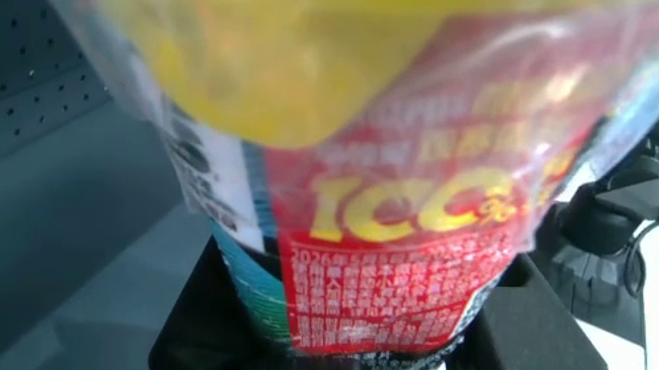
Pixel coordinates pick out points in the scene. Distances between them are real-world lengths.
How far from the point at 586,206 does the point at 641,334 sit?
181 mm

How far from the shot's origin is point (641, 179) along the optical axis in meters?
0.589

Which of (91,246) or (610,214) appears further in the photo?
(610,214)

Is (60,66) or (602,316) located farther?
(602,316)

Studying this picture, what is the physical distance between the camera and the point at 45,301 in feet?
0.960

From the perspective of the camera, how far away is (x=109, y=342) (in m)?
0.286

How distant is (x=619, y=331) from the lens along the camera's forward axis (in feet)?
1.923

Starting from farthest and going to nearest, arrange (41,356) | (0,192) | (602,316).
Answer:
1. (602,316)
2. (0,192)
3. (41,356)

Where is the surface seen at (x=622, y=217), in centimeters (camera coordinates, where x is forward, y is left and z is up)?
(62.4, -41.6, -4.6)

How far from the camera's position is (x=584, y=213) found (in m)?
0.645

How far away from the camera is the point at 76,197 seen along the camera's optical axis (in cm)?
35.8

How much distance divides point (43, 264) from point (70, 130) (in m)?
0.158

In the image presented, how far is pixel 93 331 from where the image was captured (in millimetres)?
289

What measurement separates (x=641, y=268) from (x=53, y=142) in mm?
791

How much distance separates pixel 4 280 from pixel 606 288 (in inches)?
28.39

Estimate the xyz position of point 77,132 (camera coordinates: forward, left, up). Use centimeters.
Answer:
(41.2, 24.6, 5.1)

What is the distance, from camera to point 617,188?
0.604m

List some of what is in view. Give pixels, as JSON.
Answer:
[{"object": "can", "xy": [396, 197]}]
